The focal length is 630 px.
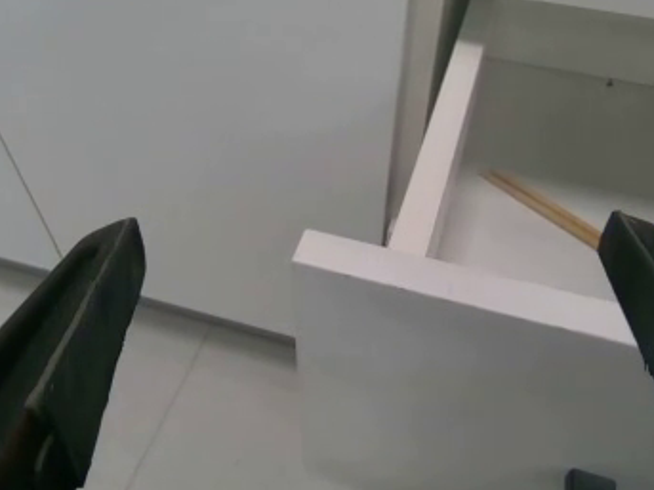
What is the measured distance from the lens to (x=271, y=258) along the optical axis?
581 millimetres

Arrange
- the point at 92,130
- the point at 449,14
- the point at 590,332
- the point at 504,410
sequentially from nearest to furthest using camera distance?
the point at 590,332
the point at 504,410
the point at 449,14
the point at 92,130

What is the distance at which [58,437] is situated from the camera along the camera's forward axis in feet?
0.278

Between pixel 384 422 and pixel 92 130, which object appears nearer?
pixel 384 422

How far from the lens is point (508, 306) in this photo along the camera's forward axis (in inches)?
8.59

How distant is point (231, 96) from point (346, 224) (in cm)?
13.9

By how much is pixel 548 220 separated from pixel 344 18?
21.9cm

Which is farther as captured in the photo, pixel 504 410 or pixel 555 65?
pixel 555 65

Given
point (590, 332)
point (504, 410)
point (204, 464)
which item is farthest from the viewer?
point (204, 464)

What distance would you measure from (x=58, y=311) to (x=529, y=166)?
18.81 inches

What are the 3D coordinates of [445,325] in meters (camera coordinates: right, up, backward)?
(0.043, -0.030, -0.231)

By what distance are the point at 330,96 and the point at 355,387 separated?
22.8cm

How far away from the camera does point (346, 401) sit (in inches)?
11.74

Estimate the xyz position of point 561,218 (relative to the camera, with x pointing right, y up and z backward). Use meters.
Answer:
(0.178, 0.020, -0.479)

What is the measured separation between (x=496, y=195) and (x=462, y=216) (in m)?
0.038

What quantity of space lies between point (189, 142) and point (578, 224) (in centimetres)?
30.9

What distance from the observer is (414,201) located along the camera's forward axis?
307mm

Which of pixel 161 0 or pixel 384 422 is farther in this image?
pixel 161 0

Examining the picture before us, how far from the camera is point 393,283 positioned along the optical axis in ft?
0.737

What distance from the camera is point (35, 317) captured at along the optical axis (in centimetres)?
9.4

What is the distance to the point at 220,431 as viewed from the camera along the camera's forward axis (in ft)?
2.210

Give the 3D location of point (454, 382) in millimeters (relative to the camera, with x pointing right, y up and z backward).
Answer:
(52, -57, -258)

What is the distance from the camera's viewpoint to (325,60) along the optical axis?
419mm
